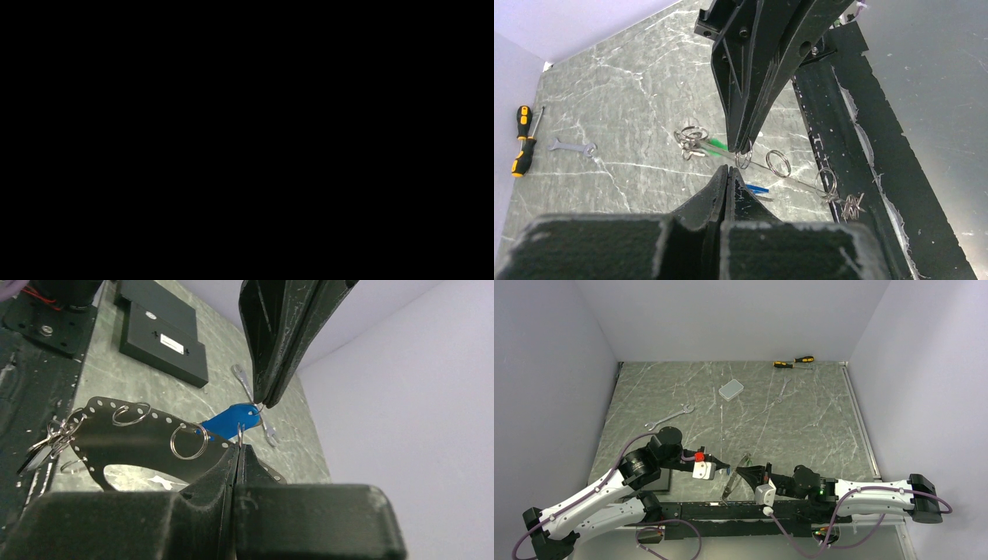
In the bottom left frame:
depth of point (475, 333)	0.659 m
the blue key seen at (230, 419) or point (67, 343) in front	the blue key seen at (230, 419)
nearer item, point (397, 472) vs point (32, 441)	point (32, 441)
straight-line distance point (330, 378) to the blue key seen at (230, 419)	0.819 m
3D distance between point (475, 333) and point (397, 472)	0.419 m
point (391, 309) distance from lens	0.820 m
point (330, 378) z distance from camera	0.911 m
